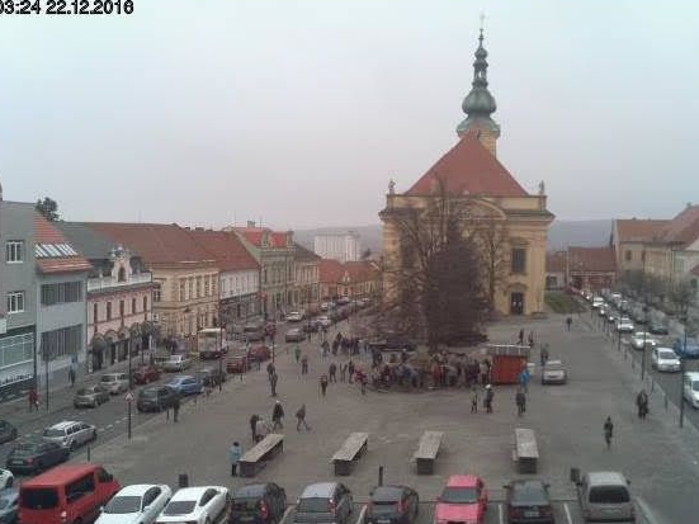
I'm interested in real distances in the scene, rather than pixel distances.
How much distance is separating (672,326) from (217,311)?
33923 mm

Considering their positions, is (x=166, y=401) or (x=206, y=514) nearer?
(x=206, y=514)

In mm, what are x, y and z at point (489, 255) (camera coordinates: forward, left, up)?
(64313, -10345, 469)

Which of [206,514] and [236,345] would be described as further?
[236,345]

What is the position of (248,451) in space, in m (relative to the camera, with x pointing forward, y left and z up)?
(27.09, 3.15, -5.88)

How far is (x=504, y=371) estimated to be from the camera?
39.0m

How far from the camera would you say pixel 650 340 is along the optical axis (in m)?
53.3

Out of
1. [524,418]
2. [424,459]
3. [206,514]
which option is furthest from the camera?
[524,418]

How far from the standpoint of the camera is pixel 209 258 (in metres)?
67.4

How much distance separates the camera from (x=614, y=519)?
60.7 feet

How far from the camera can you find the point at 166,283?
58.6 m

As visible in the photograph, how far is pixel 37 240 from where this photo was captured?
42.3m

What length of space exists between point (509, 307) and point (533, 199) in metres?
9.79

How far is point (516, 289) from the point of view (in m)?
74.9

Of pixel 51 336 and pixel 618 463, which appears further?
pixel 51 336

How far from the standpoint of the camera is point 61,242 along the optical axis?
146ft

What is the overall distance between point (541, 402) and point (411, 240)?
12711 millimetres

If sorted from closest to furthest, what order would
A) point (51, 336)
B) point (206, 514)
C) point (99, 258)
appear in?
1. point (206, 514)
2. point (51, 336)
3. point (99, 258)

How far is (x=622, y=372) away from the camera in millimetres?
42149

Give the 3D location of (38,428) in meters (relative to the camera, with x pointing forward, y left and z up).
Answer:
(32.19, 11.43, -6.11)

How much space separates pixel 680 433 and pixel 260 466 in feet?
45.9

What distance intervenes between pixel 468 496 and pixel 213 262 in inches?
1950

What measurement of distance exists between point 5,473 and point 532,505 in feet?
44.4
